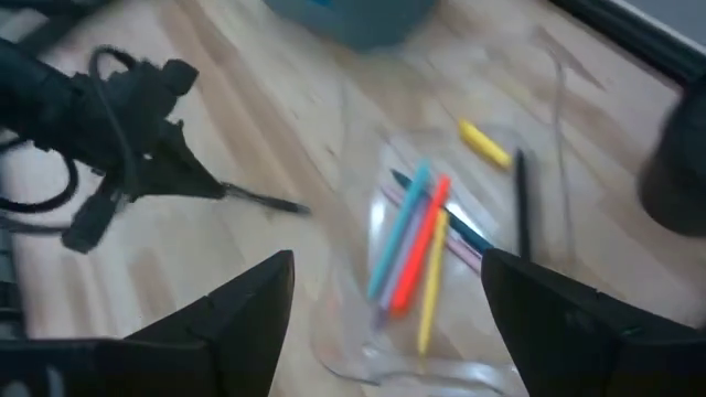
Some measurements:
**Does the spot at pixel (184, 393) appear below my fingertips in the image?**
yes

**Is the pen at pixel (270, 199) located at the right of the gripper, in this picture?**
no

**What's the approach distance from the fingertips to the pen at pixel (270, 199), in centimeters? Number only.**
28.3

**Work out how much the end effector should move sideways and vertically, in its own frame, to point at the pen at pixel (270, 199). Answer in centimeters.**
10.5 left, 8.4 down

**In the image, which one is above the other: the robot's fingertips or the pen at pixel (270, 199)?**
the pen at pixel (270, 199)

